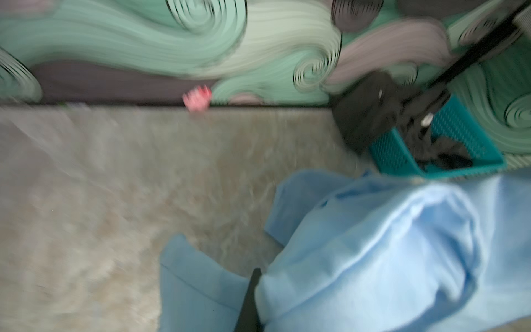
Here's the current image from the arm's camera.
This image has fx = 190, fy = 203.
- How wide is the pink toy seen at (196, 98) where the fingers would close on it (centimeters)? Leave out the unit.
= 6.9
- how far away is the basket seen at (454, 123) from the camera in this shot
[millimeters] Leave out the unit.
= 587
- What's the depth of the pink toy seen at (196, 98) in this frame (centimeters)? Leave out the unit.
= 43.4
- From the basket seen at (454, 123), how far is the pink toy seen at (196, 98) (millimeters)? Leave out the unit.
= 777
